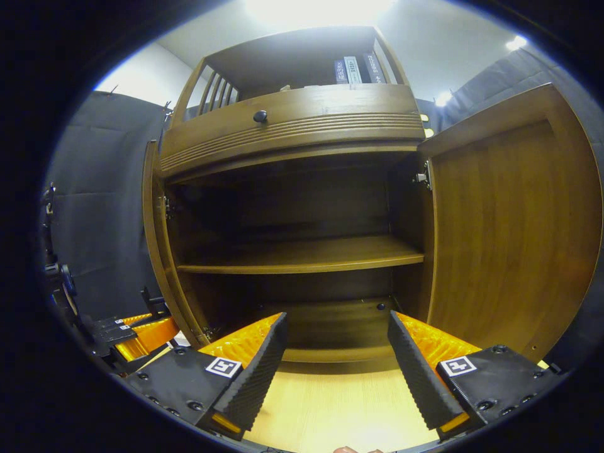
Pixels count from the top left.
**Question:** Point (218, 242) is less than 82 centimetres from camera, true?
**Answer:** yes

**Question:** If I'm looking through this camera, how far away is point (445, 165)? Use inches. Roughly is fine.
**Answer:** Point (445, 165) sits about 8 inches away.

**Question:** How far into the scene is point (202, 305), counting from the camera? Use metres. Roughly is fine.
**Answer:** Depth: 0.47 metres.

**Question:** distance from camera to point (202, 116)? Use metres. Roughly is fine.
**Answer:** It's about 0.34 metres away.

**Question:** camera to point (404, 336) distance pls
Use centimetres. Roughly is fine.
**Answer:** 9 centimetres.

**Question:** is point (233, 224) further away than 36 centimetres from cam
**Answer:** yes

